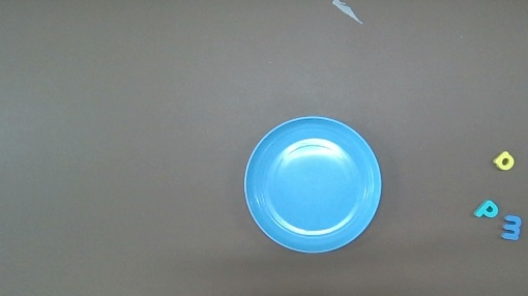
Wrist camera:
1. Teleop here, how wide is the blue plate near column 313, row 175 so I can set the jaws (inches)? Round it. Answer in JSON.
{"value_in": 8}
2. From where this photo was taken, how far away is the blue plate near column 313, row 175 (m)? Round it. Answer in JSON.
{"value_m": 0.60}
